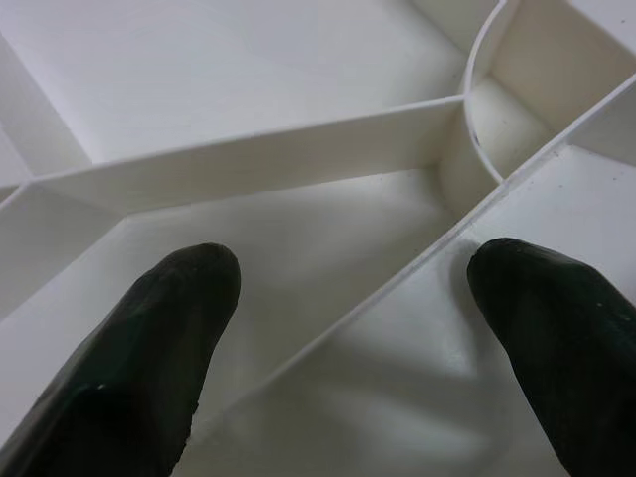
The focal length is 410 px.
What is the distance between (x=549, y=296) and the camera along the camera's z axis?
0.07 metres

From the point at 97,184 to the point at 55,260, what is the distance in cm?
3.6

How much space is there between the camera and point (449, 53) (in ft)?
0.42

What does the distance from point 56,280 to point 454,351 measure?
4.68 inches

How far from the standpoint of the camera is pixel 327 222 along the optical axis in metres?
0.12

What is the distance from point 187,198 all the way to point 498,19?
0.09m

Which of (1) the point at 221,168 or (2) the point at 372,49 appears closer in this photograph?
(1) the point at 221,168

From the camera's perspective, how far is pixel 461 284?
0.10m

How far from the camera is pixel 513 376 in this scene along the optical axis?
9.8 centimetres

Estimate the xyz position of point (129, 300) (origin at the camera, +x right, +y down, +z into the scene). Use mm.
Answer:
(-33, 11, 69)

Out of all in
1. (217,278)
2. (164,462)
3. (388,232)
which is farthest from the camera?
(388,232)

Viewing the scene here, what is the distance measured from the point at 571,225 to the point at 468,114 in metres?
0.05

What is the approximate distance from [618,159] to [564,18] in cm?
4.5

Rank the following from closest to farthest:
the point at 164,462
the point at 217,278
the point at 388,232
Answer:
the point at 164,462 → the point at 217,278 → the point at 388,232

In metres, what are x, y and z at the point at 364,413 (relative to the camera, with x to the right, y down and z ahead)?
(0.010, 0.043, 0.098)

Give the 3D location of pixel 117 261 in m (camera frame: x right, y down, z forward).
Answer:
(-0.063, 0.008, 0.123)

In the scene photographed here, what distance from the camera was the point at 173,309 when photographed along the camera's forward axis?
67mm

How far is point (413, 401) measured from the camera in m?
0.10

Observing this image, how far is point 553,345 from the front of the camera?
0.07 metres

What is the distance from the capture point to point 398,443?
0.10 metres

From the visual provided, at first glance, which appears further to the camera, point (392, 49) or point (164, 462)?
point (392, 49)

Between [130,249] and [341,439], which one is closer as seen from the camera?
[341,439]

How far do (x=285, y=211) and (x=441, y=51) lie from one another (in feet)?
0.24
